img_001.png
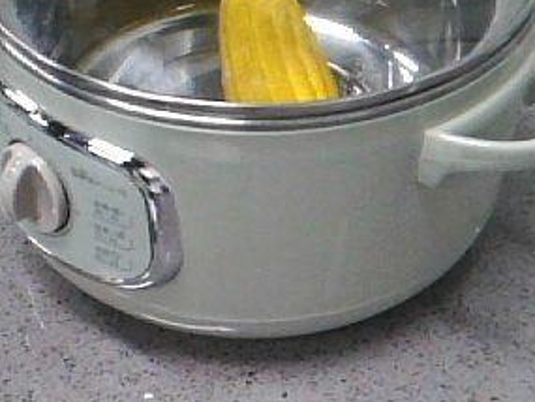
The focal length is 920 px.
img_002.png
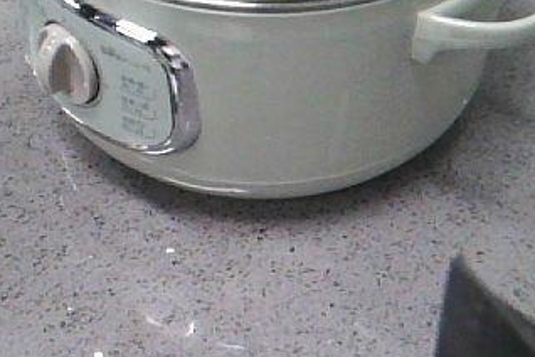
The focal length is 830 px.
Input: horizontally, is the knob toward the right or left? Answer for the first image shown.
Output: left
